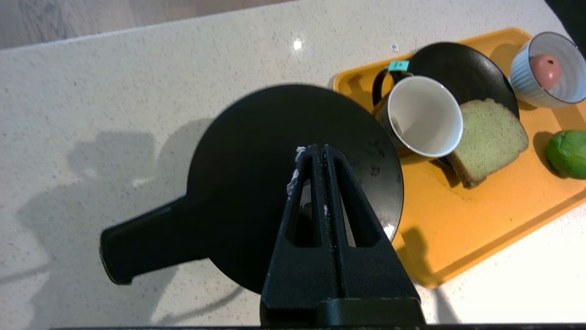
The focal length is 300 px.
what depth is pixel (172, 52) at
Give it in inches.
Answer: 15.0 in.
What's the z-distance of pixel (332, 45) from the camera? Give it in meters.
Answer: 0.436 m.
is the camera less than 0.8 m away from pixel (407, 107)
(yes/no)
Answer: Yes.
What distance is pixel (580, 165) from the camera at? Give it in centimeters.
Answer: 42.8 cm.
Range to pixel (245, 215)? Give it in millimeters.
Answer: 164 mm.
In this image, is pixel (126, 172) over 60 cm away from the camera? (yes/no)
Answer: No.
